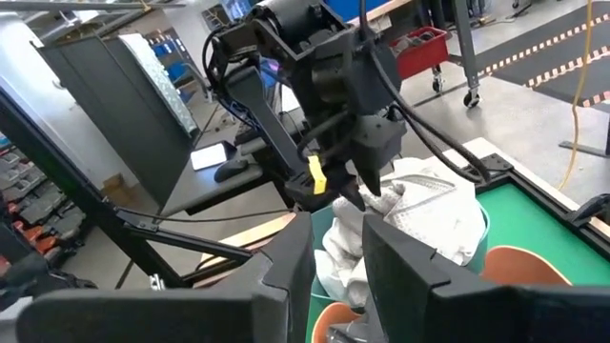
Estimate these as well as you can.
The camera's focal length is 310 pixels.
Less than 8 m between the lens and the spot at pixel (484,42)?
A. Yes B. No
Answer: A
Find the depth of the spot at pixel (571,53).
A. 2.51 m B. 1.68 m
Answer: A
How far does the camera sit from the spot at pixel (387,120)?
A. 0.34 m B. 0.07 m C. 0.72 m D. 0.16 m
Answer: A
From the camera's point of view, is the spot at pixel (189,204) or the spot at pixel (45,237) farther away?
A. the spot at pixel (45,237) B. the spot at pixel (189,204)
Answer: A
What's the range from the camera to the spot at pixel (226,166)?
A. 0.66 m B. 1.46 m C. 0.98 m
Answer: C
